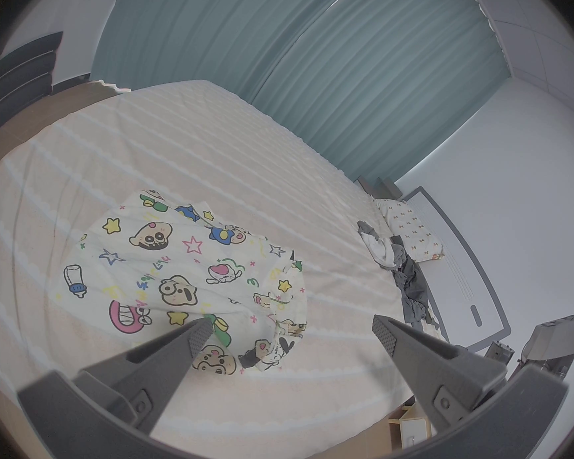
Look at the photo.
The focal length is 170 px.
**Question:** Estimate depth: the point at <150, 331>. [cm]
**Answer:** 12.9cm, roughly.

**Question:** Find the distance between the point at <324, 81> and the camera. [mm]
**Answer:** Its depth is about 1064mm.

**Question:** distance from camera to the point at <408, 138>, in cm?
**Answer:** I'd say 137.1cm.

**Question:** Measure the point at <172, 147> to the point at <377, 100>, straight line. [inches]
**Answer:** Close to 62.6in.

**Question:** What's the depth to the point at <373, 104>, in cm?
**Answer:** About 117.3cm.

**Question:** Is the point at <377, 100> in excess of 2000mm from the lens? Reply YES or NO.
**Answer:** NO

